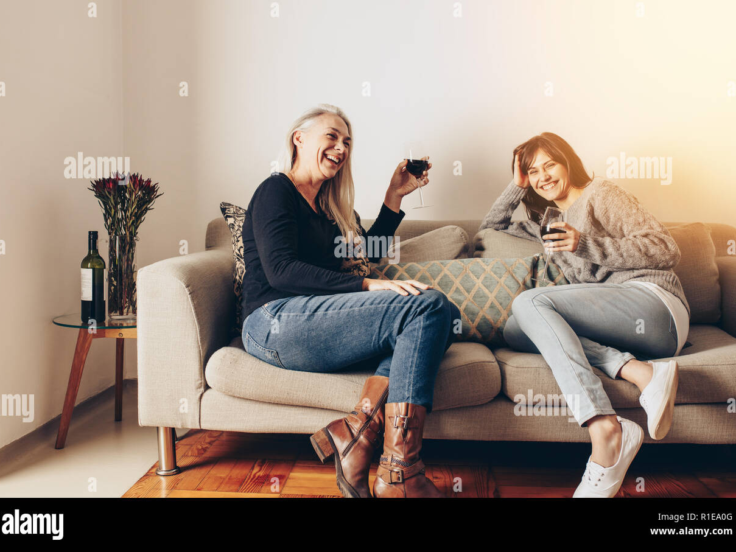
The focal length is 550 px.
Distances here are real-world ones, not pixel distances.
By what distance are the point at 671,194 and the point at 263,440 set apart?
1949 mm

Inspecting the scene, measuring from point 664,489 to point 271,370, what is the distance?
1116 mm

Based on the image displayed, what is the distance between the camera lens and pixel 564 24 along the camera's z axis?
2316 mm

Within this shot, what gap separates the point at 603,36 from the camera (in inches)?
91.1

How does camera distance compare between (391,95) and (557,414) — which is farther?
(391,95)

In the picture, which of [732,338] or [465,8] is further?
[465,8]

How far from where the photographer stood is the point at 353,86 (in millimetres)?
2373

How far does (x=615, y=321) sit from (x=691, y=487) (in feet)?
1.65

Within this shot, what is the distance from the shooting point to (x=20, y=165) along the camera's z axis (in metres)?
1.75

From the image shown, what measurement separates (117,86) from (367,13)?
3.64 ft

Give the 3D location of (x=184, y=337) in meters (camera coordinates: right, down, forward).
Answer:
(-0.50, 0.17, 1.51)

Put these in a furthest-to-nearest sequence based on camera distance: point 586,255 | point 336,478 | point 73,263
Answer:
1. point 73,263
2. point 586,255
3. point 336,478

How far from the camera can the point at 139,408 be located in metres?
1.54

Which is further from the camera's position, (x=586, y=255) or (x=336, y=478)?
(x=586, y=255)

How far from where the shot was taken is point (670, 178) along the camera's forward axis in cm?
236

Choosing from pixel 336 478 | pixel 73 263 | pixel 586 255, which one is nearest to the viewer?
pixel 336 478

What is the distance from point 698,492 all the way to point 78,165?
2.29 metres

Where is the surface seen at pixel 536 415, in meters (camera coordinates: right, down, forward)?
(0.45, 0.37, 1.48)

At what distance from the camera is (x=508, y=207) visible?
2067 millimetres

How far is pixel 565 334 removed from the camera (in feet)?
4.77

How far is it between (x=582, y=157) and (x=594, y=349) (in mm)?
1131

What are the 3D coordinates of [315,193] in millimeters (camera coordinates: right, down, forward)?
(-165, -260, 1744)

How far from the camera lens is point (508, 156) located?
2370 millimetres
